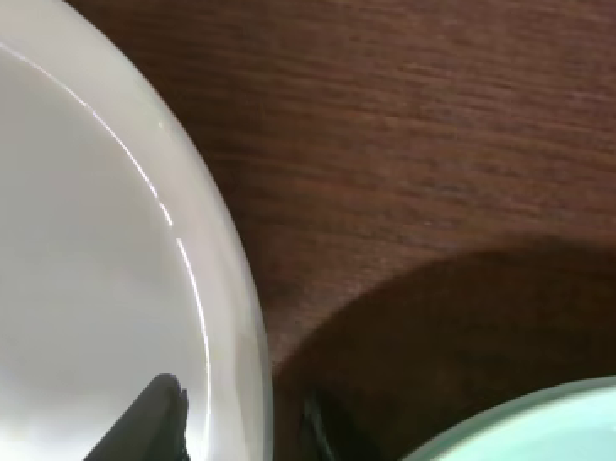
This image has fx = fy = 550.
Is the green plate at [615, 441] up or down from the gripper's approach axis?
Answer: It's down.
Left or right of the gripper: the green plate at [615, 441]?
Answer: Right for the green plate at [615, 441].
